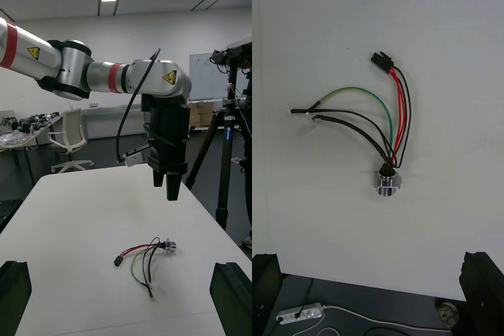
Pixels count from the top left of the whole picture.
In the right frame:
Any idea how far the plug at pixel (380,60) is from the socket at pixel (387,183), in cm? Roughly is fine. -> Roughly 14 cm.
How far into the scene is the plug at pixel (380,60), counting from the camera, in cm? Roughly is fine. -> Roughly 24 cm.
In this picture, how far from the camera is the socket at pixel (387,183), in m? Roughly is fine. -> Roughly 0.25 m.
